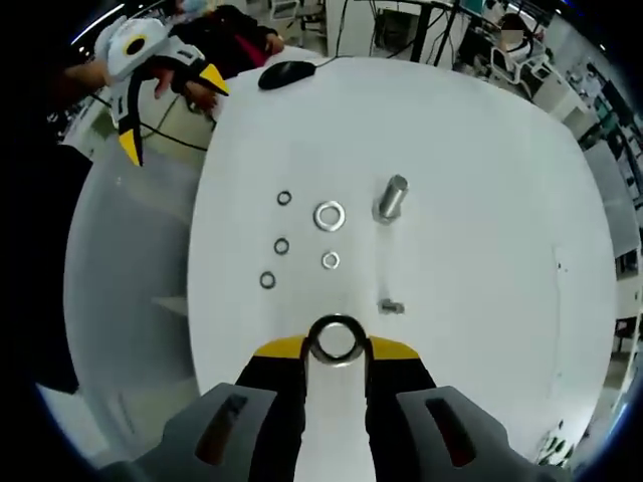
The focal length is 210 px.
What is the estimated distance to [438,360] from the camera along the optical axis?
0.196 meters

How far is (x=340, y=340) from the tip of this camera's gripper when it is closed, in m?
0.092

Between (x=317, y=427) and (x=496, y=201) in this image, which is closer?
(x=317, y=427)

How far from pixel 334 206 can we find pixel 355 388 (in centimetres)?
20.8

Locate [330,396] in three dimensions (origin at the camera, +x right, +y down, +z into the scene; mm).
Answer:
(2, 166, 194)

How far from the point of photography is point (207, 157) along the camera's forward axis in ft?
0.902

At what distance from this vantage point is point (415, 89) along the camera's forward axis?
29.3cm

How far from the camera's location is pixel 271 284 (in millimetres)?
225

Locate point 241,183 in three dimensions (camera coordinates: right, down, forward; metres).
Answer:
(-0.115, -0.083, 0.258)

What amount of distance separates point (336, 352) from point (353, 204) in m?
0.167

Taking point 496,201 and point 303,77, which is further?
point 303,77

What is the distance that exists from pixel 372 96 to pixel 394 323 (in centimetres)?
34.2

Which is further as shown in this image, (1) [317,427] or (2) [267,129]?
(2) [267,129]

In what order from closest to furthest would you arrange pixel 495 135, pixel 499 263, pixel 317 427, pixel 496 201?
pixel 317 427, pixel 499 263, pixel 496 201, pixel 495 135

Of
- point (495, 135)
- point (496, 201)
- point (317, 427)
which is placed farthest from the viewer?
point (495, 135)

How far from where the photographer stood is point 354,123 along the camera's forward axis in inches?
10.75

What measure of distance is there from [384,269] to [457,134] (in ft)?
0.858

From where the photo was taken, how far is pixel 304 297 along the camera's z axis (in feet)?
0.724

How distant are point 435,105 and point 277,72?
287mm

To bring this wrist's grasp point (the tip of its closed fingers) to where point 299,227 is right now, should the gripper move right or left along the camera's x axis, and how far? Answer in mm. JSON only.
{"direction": "left", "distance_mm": 36}

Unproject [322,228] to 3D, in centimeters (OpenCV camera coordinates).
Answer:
(-0.7, -2.0, 23.7)

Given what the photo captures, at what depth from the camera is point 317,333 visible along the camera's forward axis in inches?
4.79

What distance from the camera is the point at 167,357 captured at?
0.620 ft

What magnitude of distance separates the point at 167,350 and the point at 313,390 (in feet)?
0.640

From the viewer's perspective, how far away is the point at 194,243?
242 millimetres

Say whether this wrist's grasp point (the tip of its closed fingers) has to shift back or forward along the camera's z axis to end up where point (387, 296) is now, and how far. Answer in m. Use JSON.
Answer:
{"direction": "forward", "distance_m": 0.092}

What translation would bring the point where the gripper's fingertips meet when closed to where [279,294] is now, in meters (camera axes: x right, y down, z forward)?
(-0.057, -0.009, 0.097)
